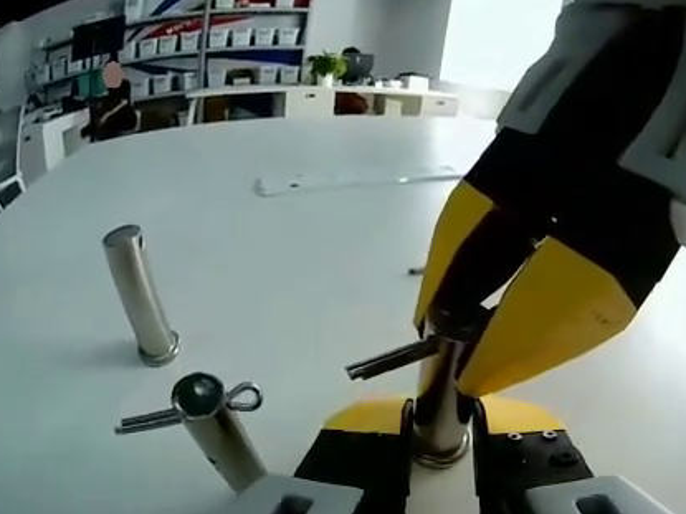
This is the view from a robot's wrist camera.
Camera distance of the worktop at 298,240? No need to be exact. about 27 cm
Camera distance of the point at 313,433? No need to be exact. about 13 cm
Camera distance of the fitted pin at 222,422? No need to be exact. about 7 cm
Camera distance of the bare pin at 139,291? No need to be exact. about 14 cm
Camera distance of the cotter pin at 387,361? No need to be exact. about 8 cm
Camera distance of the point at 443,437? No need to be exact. about 11 cm
